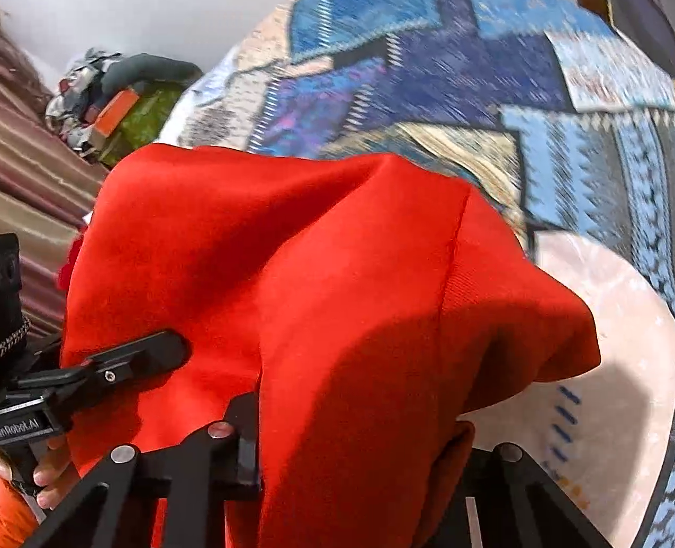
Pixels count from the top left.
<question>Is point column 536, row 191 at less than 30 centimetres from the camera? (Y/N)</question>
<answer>Y</answer>
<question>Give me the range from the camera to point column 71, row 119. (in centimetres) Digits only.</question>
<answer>125.9</answer>
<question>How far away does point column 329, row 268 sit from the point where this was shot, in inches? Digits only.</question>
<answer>3.7</answer>
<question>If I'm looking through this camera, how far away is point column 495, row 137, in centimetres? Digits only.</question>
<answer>20.8</answer>
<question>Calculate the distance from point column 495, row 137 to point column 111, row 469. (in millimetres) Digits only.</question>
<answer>277</answer>
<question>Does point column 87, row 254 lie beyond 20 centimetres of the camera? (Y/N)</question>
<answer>N</answer>
